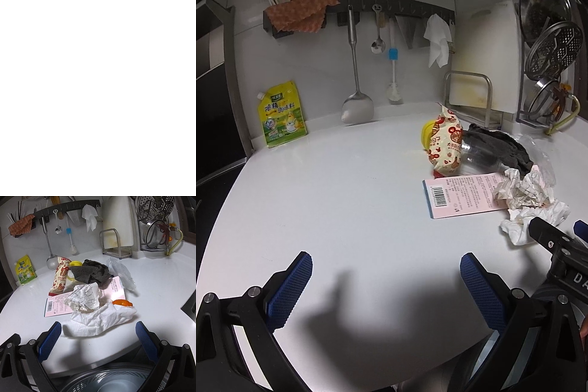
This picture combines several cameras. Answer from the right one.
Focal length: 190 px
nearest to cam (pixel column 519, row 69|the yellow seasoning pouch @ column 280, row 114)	Pixel column 519, row 69.
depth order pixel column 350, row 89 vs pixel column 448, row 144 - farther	Pixel column 350, row 89.
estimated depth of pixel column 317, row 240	17.8 centimetres.
